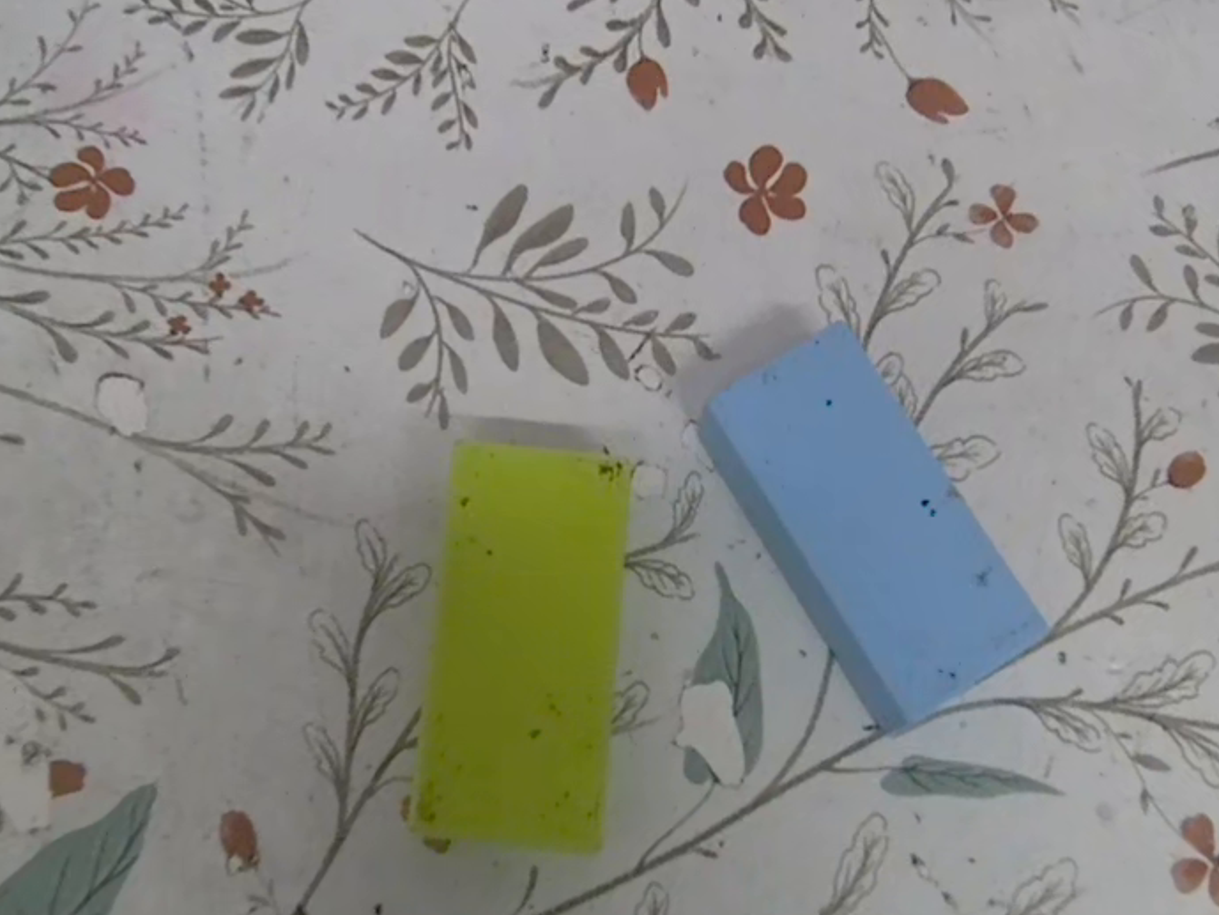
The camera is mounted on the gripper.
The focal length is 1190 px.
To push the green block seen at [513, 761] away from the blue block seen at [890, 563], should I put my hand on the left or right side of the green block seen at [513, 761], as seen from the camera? right
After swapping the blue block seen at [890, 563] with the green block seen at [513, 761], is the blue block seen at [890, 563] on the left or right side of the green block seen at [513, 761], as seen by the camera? left
